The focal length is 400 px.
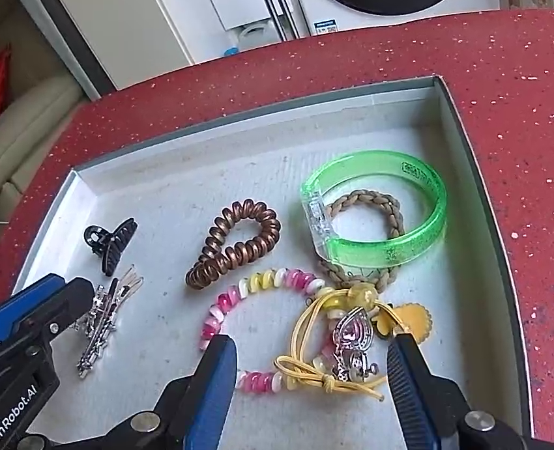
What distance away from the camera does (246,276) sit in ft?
0.702

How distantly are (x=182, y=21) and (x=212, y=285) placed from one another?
0.966m

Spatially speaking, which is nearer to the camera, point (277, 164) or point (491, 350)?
point (491, 350)

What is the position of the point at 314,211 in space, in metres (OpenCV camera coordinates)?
(0.018, -0.007, 0.197)

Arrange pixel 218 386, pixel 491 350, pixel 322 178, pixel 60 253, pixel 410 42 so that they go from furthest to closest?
pixel 410 42
pixel 60 253
pixel 322 178
pixel 491 350
pixel 218 386

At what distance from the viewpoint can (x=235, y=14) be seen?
3.818 ft

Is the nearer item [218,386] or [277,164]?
[218,386]

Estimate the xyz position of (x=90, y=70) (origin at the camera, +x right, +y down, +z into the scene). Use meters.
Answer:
(-0.552, -0.455, 1.024)

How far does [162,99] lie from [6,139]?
721 mm

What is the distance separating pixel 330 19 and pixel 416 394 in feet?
4.072

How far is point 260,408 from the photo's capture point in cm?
16.6

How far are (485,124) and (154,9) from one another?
90.6 cm

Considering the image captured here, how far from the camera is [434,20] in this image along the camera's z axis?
1.101 feet

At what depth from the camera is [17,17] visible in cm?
107.7

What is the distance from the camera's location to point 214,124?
0.267 meters

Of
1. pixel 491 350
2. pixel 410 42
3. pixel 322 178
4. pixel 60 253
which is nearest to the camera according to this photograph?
pixel 491 350

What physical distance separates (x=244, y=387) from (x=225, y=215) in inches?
3.75

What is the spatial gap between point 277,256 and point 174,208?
98 millimetres

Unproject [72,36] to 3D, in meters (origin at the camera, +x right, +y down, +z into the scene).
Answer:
(-0.582, -0.532, 0.931)

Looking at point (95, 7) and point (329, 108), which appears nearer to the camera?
point (329, 108)

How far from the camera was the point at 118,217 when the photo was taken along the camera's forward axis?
295mm

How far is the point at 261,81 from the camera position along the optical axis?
35.6 cm

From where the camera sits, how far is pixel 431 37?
0.316 meters
